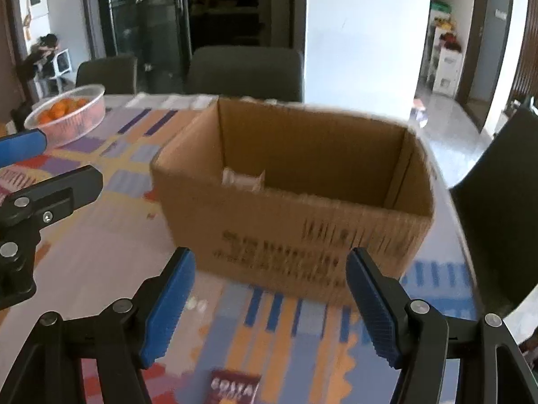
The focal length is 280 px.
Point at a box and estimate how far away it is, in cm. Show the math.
Position in the image: (345, 180)
Edge pixels: (276, 291), (305, 108)
Size in the image = √((305 − 276)² + (291 − 108)²) = 185 px
True size ≈ 20.1 cm
Depth = focal length × true size ÷ size in the image = 280 × 20.1 ÷ 185 = 30.4 cm
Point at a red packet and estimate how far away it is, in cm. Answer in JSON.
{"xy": [230, 398], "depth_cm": 18.6}
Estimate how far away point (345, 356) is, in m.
0.225
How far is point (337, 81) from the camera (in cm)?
134.7
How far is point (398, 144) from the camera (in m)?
0.287
